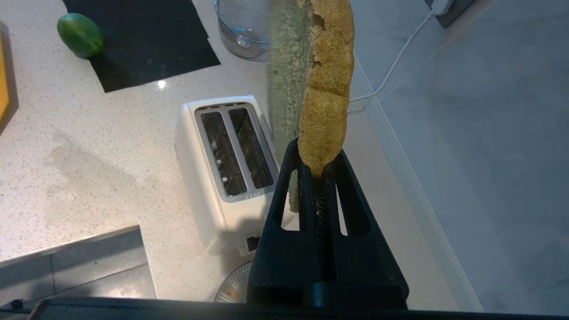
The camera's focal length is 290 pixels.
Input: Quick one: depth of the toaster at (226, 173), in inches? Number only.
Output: 15.6
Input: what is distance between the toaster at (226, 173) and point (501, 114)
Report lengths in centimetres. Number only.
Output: 50.9
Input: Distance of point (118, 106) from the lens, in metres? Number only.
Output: 0.539
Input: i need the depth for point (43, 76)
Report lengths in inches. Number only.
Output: 20.0
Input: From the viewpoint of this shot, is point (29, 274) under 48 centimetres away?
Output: nope
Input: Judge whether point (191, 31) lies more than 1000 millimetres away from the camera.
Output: nope
